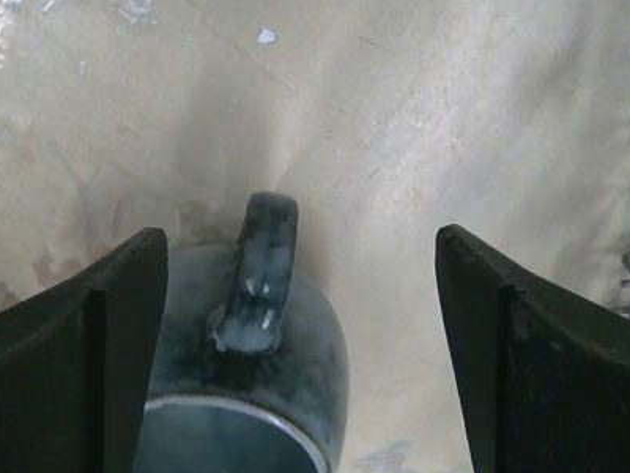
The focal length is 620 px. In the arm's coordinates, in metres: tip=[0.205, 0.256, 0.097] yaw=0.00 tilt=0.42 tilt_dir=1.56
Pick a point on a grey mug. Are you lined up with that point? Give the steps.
Grey mug: at (222, 434)
Going straight down, the gripper lands at: (300, 102)
Gap right in the image ≈ -0.030 m
Gap up in the image ≈ -0.111 m
Image right, in the arm's axes = (cos(yaw), sin(yaw)) = (cos(0.00), sin(0.00)) = (1.000, 0.000)
Image up, in the arm's axes = (-sin(yaw), cos(yaw)) = (0.000, 1.000)
Move = gap right × image right + gap up × image up = -0.030 × (1.000, 0.000) + (-0.111) × (0.000, 1.000) = (-0.030, -0.111) m
Goal = tip + move = (0.205, 0.256) + (-0.030, -0.111) = (0.175, 0.145) m
Length of the move = √((-0.030)² + (-0.111)²) = 0.115 m
Lined up (within 0.02 m)? 0.115 ≥ 0.02, so no
